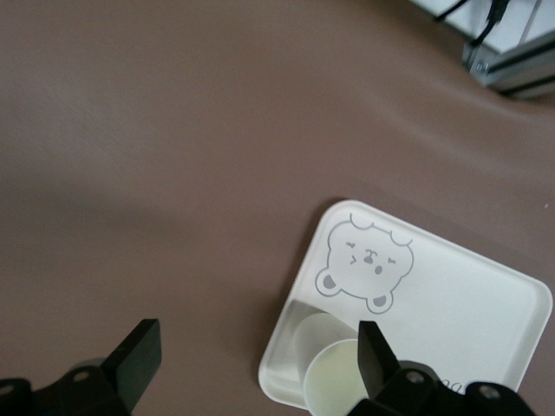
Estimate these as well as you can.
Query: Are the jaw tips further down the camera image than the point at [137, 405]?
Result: No.
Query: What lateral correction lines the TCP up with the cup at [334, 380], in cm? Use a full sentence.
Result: The off-center distance of the cup at [334, 380] from the gripper centerline is 5.3 cm to the right.
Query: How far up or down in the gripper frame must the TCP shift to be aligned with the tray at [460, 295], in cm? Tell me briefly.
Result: Go 5.2 cm down.
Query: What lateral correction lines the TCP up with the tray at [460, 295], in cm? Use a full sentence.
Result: The off-center distance of the tray at [460, 295] from the gripper centerline is 21.4 cm to the right.
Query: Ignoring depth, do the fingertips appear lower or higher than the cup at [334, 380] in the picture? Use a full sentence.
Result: The fingertips are higher in the picture.
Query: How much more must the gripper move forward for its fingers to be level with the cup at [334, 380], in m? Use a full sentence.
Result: Measured along the approach axis, the fingertips are short of the cup at [334, 380] by 0.096 m.
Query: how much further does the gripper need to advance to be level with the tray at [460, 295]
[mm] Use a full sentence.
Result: The approach depth from the fingertips to the tray at [460, 295] is about 212 mm.
